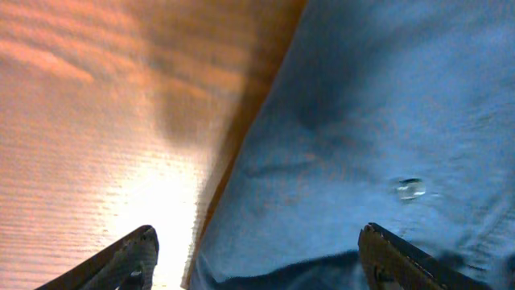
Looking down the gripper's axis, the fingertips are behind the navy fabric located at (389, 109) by 123 millimetres.
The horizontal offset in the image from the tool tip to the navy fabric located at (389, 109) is 101 millimetres right.
